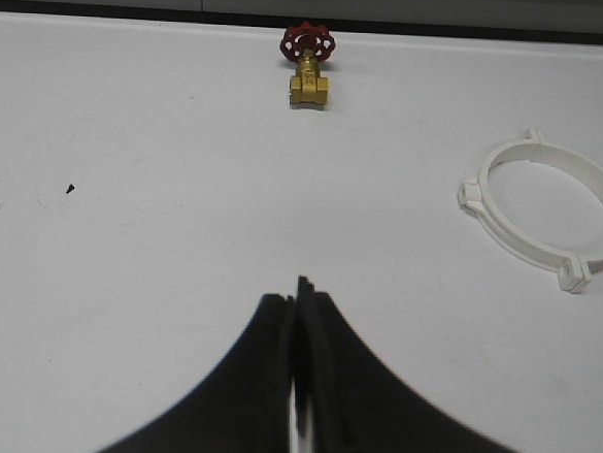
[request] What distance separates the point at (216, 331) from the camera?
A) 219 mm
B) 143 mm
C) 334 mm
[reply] C) 334 mm
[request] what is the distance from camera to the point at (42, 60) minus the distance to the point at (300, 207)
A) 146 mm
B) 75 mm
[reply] B) 75 mm
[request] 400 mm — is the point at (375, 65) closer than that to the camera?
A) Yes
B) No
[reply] B) No
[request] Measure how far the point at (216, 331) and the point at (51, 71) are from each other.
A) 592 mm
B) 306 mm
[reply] B) 306 mm
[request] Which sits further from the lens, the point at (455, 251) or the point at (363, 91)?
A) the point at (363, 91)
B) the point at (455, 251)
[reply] A) the point at (363, 91)
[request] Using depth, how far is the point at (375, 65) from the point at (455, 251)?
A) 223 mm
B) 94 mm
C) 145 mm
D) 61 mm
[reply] A) 223 mm
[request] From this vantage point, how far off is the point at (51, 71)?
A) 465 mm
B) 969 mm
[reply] A) 465 mm
